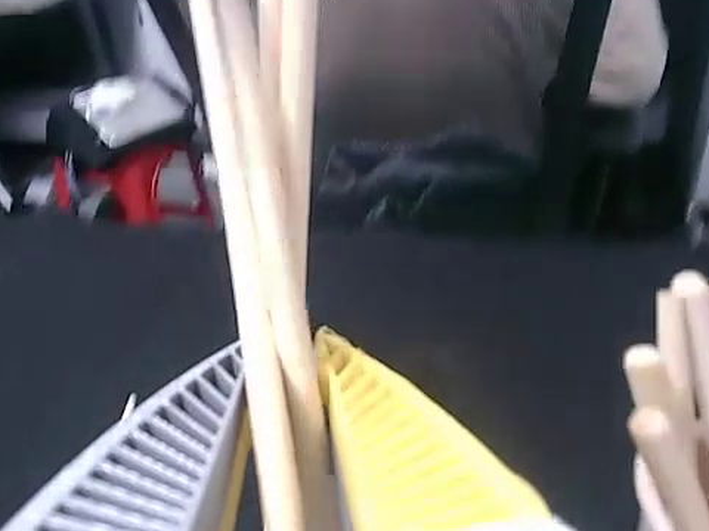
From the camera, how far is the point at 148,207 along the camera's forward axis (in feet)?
4.293

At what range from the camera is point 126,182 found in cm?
127.2

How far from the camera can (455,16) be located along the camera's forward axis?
595mm

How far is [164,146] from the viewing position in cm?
126.5

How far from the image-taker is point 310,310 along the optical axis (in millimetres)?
424

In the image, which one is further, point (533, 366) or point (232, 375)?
point (533, 366)

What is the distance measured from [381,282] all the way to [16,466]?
234 mm

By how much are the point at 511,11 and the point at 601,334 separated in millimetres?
327

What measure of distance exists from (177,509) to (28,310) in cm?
41.1

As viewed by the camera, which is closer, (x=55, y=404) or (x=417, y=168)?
(x=55, y=404)

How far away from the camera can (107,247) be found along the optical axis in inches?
19.72

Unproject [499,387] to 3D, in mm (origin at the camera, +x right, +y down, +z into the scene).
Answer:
(76, 64, 362)

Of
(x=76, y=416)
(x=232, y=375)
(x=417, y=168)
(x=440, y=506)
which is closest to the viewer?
(x=440, y=506)

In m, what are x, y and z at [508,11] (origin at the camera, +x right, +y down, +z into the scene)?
(0.135, -0.223, 0.587)

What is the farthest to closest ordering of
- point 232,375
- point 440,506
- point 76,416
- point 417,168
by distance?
point 417,168 > point 76,416 > point 232,375 > point 440,506

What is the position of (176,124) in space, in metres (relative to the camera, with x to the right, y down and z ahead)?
(-0.339, -0.269, 1.253)

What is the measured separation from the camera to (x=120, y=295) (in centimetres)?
45.0

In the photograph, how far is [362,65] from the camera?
25.32 inches

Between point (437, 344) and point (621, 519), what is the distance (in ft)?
0.427

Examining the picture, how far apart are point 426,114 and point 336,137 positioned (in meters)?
0.097

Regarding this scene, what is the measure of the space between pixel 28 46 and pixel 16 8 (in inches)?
3.33

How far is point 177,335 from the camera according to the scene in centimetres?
41.2
